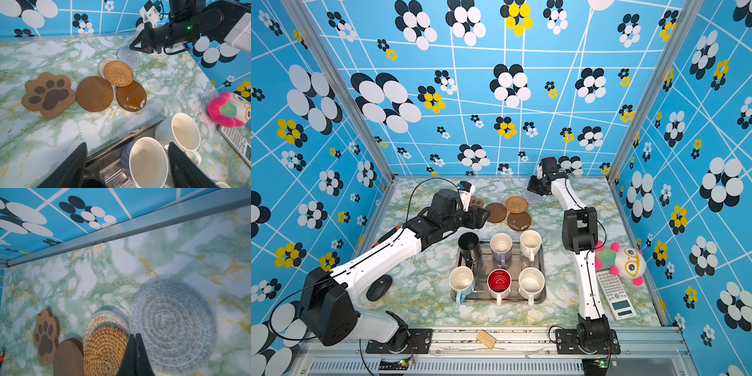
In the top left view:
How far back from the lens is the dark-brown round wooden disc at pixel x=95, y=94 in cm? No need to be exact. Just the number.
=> 32
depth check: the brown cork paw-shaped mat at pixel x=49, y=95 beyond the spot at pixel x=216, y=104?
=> no
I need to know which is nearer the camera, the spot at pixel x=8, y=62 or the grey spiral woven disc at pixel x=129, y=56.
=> spot at pixel x=8, y=62
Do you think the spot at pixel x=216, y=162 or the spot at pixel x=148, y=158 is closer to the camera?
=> spot at pixel x=148, y=158
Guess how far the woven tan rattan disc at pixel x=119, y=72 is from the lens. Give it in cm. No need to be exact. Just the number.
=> 38
